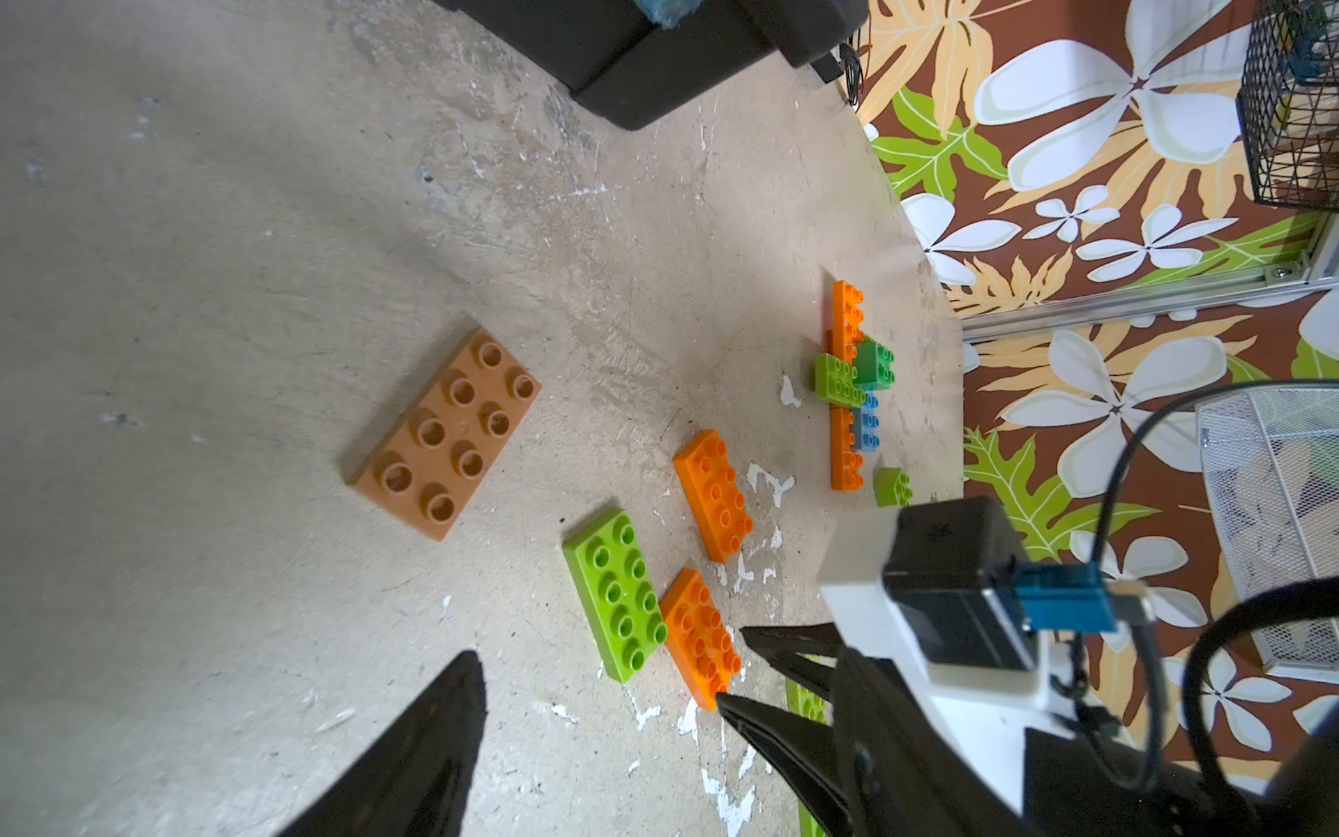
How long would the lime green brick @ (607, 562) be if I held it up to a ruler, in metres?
0.064m

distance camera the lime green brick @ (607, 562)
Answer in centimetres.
19.5cm

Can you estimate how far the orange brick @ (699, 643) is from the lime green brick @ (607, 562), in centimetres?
8.0cm

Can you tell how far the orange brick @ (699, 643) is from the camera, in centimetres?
23.9cm

